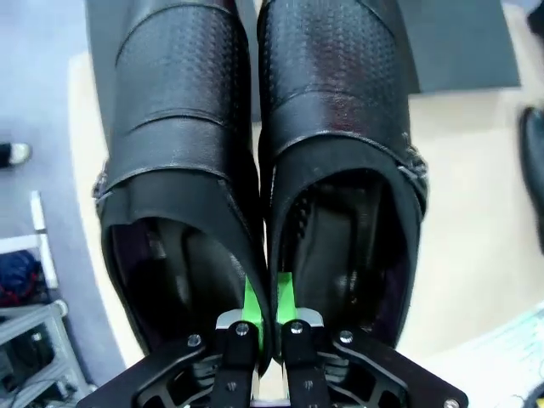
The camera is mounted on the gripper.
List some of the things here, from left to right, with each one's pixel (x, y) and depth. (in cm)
- gray metal frame: [65, 368]; 114.6 cm
- dark gray mat: [456, 45]; 32.3 cm

